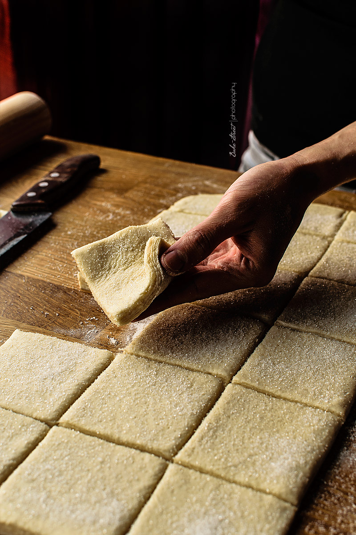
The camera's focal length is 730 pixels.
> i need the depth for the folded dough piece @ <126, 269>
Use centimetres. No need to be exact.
53 cm.
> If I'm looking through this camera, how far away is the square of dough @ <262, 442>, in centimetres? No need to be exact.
45 cm.
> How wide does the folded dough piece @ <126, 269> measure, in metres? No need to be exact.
0.08 m.
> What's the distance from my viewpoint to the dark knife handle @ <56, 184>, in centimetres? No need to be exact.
69 cm.
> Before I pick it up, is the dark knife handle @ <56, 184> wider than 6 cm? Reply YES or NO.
NO.
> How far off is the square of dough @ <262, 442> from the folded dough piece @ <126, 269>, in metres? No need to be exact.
0.16 m.
